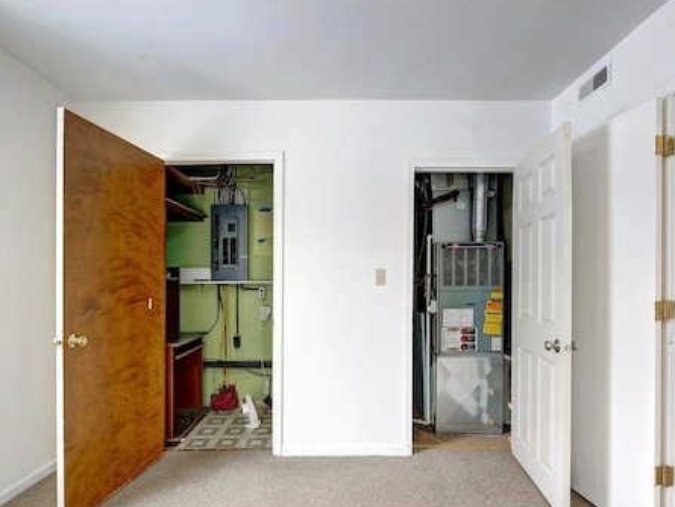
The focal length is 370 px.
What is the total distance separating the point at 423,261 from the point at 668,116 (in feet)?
6.58

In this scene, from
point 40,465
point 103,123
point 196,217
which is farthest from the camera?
point 196,217

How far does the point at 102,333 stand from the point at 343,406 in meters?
1.53

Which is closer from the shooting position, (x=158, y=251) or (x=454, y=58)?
(x=454, y=58)

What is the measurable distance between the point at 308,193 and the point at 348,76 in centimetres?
77

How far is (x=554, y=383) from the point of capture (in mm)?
1837

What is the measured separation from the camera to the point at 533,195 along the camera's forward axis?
2.22 m

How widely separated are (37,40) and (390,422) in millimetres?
3028

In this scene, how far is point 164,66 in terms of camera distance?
232 cm

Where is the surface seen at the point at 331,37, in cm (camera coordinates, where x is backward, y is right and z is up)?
(-198, -2, 110)

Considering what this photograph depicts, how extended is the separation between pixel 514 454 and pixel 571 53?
8.15ft

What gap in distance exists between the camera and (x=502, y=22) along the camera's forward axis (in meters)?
1.81

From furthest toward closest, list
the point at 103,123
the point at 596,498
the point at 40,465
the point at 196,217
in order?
the point at 196,217 → the point at 103,123 → the point at 40,465 → the point at 596,498

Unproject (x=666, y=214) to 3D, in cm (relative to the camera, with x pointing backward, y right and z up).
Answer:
(-157, 149, 17)

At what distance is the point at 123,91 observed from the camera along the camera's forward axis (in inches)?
105

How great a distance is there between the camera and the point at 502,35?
191cm

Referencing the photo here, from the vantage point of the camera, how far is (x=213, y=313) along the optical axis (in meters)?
3.63

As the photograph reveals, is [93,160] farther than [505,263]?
No

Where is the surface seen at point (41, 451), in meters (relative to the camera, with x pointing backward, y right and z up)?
(-2.29, -1.78, -1.21)

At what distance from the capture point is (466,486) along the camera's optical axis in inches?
79.9

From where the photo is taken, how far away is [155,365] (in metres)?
2.56

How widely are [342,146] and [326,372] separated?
1.59 m

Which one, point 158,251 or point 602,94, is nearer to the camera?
point 602,94
